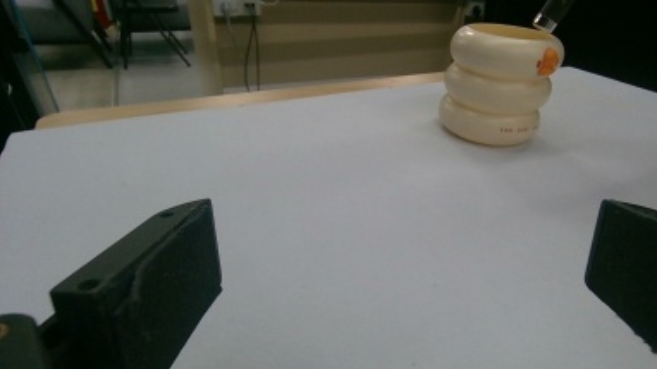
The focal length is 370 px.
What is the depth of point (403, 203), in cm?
27.8
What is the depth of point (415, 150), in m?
0.354
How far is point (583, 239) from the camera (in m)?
0.257
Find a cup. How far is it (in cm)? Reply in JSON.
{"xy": [508, 55], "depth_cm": 31.8}
